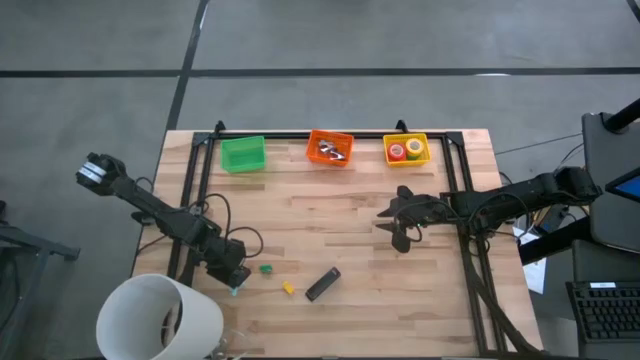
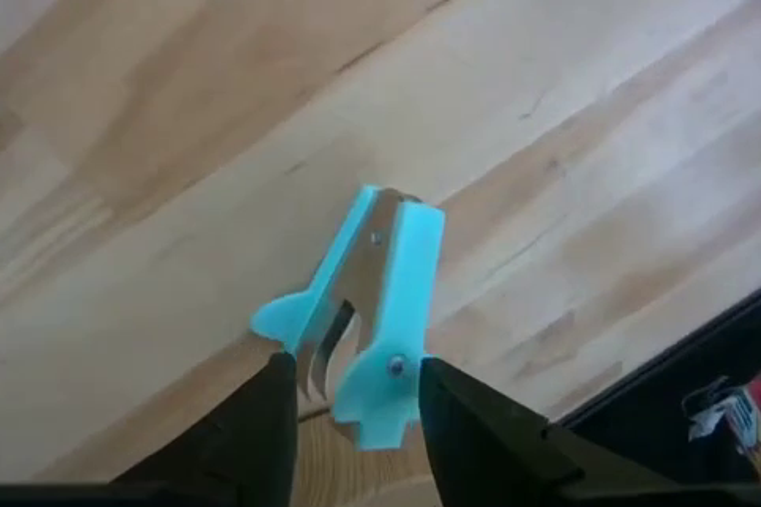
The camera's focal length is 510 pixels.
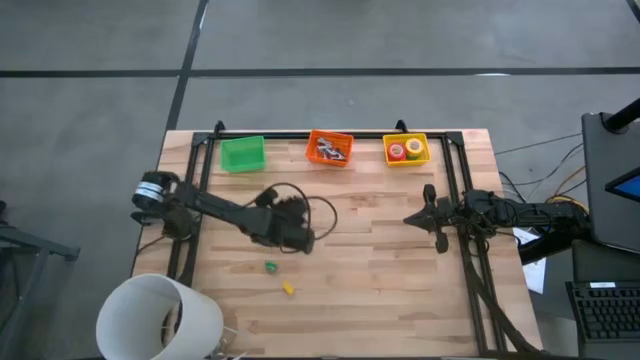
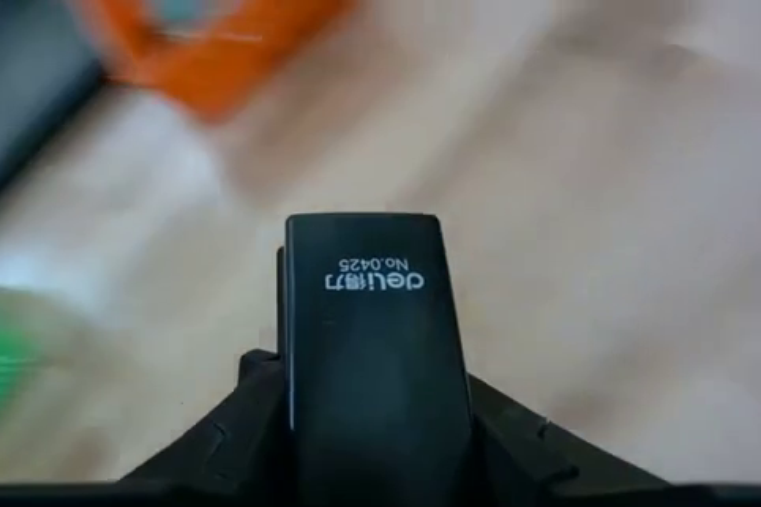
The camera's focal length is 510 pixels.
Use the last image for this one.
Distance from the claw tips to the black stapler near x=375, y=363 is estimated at 30 millimeters.
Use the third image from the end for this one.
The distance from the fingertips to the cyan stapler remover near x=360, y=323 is 12 millimeters.
